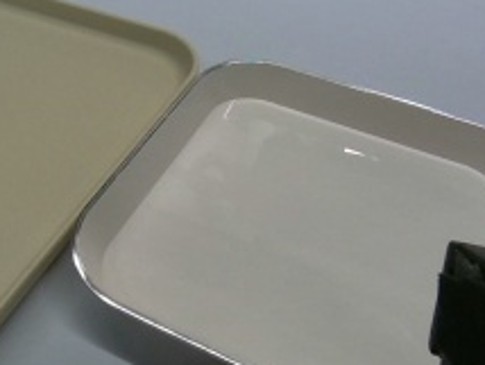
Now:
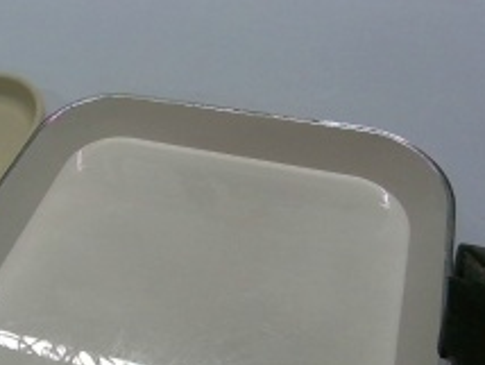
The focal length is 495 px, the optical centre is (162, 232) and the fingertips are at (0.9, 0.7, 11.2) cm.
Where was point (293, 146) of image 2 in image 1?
[414, 130]
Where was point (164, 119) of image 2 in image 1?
[303, 90]
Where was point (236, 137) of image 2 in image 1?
[365, 115]
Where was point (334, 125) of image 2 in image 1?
[454, 118]
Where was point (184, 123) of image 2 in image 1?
[321, 96]
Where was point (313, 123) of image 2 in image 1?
[437, 112]
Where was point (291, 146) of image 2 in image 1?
[412, 130]
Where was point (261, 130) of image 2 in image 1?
[389, 112]
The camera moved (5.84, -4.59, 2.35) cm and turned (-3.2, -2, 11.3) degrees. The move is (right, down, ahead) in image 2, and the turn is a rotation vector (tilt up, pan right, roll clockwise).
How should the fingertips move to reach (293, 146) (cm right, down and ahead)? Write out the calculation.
In image 1: (414, 130)
Lens distortion: small
Corrected for the turn = (414, 130) rotated by (3.2, 2, -11.3) degrees = (412, 48)
Shift in x = 412 - 293 = 119 px
Pixels from centre = 412 - 162 = 250 px
Depth = (focal length × move right - pixels from centre × move ahead) / shift = (495 × 5.84 - 250 × 2.35) / 119 = (2890.8 - 587.5) / 119 = 2303.3 / 119 = 19.4 cm
Right of the camera = (x - centre x) × depth / focal length = (293 - 162) × 19.4 / 495 = 5.1 cm
Down from the camera = (y - centre y) × depth / focal length = (146 - 232) × 19.4 / 495 = -3.4 cm
From the fingertips = (right, down, depth) - fingertips = (5.1, -3.4, 19.4) - (0.9, 0.7, 11.2) = (4.2, -4.1, 8.2) cm
Between the fingers? no
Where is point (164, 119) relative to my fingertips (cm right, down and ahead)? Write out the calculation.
In image 1: (303, 90)
Lens distortion: small
Corrected for the turn = (303, 90) rotated by (3.2, 2, -11.3) degrees = (290, 31)
Shift in x = 290 - 164 = 126 px
Pixels from centre = 290 - 162 = 128 px
Depth = (focal length × move right - pixels from centre × move ahead) / shift = (495 × 5.84 - 128 × 2.35) / 126 = (2890.8 - 300.8) / 126 = 2590 / 126 = 20.6 cm
Right of the camera = (x - centre x) × depth / focal length = (164 - 162) × 20.6 / 495 = 0.1 cm
Down from the camera = (y - centre y) × depth / focal length = (119 - 232) × 20.6 / 495 = -4.7 cm
From the fingertips = (right, down, depth) - fingertips = (0.1, -4.7, 20.6) - (0.9, 0.7, 11.2) = (-0.8, -5.4, 9.4) cm
Between the fingers? no
